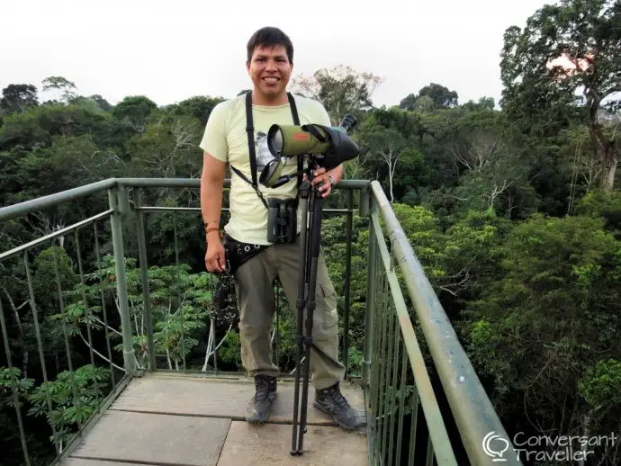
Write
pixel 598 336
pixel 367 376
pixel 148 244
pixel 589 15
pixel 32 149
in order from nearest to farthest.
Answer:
pixel 367 376 < pixel 598 336 < pixel 589 15 < pixel 148 244 < pixel 32 149

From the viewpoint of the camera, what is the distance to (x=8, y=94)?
38.2 meters

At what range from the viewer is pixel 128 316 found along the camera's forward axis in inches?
93.1

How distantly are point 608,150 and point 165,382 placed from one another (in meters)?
21.7

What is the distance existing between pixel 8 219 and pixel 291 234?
34.6 inches

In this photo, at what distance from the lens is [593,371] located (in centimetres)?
990

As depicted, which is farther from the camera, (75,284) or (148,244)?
(148,244)

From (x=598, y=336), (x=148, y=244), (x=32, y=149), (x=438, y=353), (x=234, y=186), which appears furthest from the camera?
(x=32, y=149)

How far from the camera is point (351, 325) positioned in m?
11.1

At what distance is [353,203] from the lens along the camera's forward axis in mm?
2189

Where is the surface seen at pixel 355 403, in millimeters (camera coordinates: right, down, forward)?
(199, 763, 2146)

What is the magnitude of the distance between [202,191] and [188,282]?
23.1 ft

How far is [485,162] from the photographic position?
26312 millimetres

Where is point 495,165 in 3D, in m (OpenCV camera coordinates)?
(9.32, -3.38, 24.19)

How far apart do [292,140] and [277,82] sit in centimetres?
34

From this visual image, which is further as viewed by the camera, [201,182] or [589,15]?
[589,15]

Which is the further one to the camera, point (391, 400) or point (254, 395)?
point (254, 395)

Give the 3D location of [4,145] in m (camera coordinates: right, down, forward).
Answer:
(-16.17, -4.65, 25.41)

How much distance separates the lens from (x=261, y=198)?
172cm

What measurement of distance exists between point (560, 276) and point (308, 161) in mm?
11653

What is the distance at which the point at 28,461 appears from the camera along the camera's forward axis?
148cm

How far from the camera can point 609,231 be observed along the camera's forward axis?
14336 mm

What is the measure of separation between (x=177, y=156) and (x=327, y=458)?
800 inches
